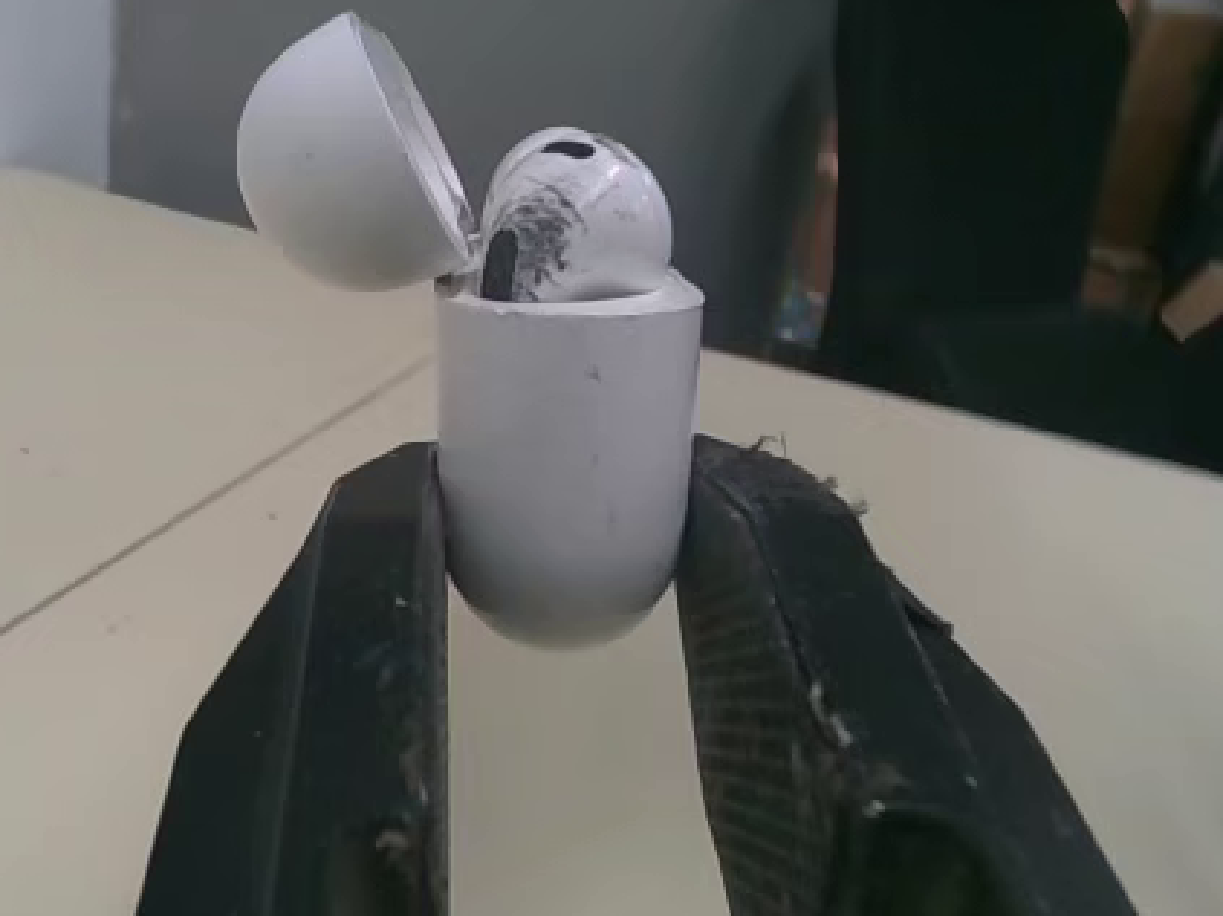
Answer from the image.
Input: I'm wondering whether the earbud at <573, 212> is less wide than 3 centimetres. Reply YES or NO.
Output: YES
